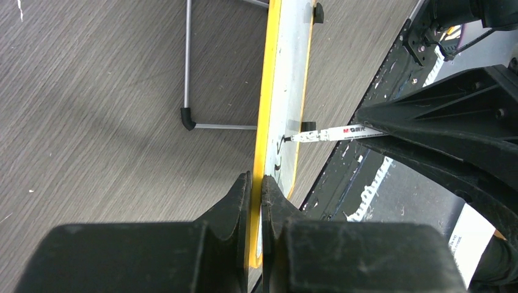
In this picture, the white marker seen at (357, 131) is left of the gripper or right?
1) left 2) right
2

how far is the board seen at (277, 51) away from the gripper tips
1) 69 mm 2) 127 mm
1

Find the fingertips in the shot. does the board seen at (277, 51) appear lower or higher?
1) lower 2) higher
2

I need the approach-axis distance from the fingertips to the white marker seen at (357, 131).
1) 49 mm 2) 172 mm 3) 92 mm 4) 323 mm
1

